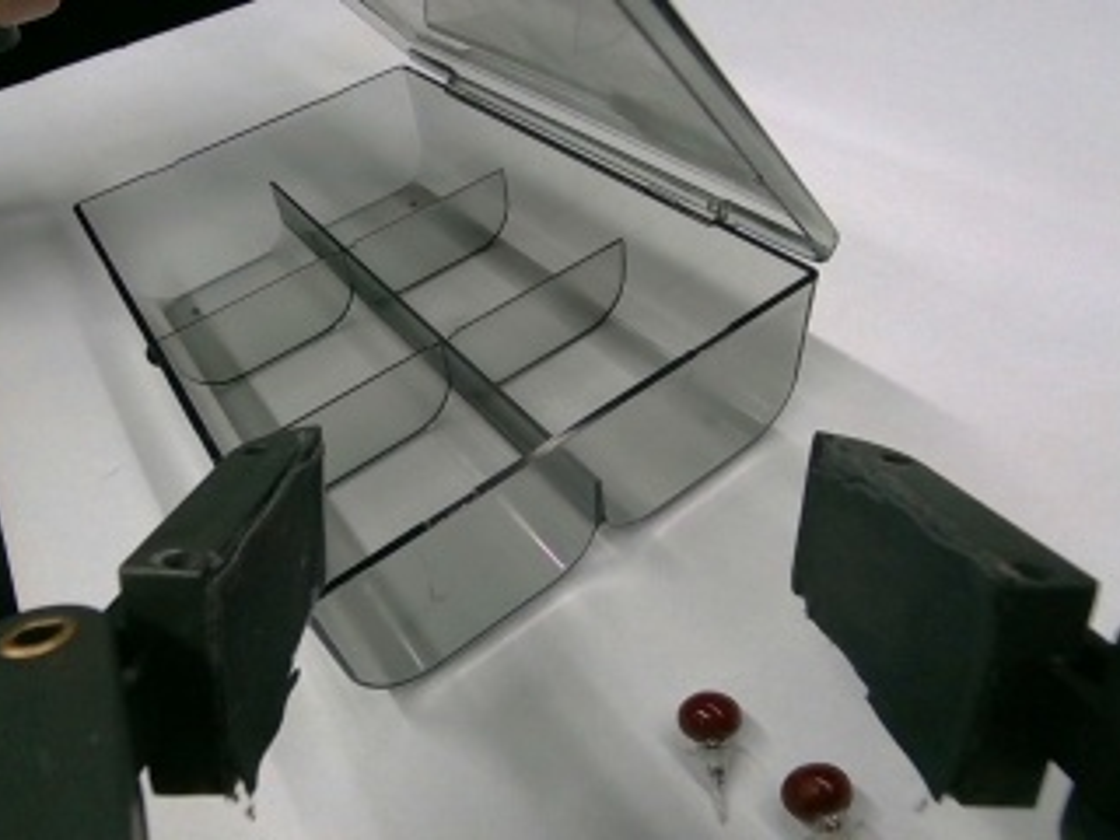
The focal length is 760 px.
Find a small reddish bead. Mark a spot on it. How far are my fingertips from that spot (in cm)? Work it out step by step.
Where the fingertips would meet: at (545, 464), depth ~ 11.2 cm
Small reddish bead: at (817, 785), depth ~ 12.5 cm
Forward = object depth - fingertip depth = 12.5 - 11.2 = 1.3 cm
Right of the fingertips ~ 4.6 cm
Down from the fingertips ~ 5.4 cm
Straight-line distance = sqrt(forward**2 + right**2 + down**2) = sqrt(1.3**2 + 4.6**2 + 5.4**2) = 7.2 cm
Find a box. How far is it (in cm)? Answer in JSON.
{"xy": [474, 271], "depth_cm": 25.3}
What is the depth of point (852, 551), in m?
0.081
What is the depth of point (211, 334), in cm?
21.9
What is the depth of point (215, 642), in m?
0.063
